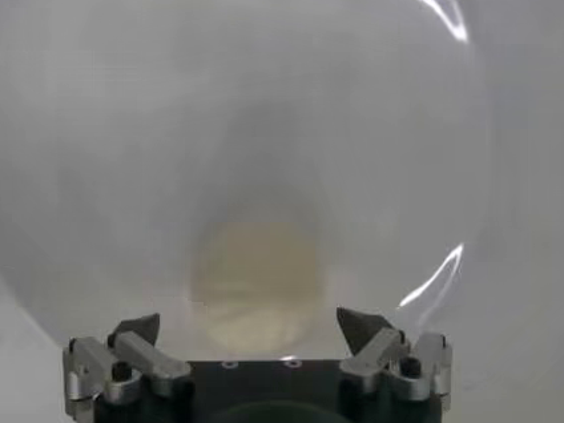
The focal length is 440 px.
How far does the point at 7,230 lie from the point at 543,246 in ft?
1.18

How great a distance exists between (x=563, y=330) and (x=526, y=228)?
0.09 metres

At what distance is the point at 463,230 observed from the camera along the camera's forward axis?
0.32m

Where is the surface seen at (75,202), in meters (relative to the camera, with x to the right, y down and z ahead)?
(-0.116, -0.005, 0.233)

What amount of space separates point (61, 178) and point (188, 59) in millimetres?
100

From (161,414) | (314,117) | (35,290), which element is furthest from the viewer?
(314,117)

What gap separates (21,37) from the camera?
217mm

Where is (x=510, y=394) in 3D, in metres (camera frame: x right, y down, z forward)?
(0.165, 0.134, 0.336)

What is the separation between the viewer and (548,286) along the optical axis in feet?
1.13

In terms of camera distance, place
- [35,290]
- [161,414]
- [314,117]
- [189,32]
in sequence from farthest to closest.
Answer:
1. [314,117]
2. [189,32]
3. [35,290]
4. [161,414]

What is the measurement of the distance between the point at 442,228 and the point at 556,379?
0.508 feet

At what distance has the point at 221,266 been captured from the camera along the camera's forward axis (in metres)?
0.26

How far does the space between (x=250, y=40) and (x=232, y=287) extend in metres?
0.15

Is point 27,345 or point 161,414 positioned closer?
point 161,414

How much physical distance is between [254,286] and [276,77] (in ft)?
0.42

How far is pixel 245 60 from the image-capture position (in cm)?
26.4

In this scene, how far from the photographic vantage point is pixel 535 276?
1.117 feet

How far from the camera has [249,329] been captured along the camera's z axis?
269 millimetres

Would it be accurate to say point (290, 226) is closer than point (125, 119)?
No

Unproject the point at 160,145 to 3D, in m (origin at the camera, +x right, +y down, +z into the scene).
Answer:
(-0.071, -0.038, 0.249)

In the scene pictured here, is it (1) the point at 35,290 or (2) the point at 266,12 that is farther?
(2) the point at 266,12

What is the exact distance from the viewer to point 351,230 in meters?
0.29

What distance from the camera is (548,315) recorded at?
0.34 meters
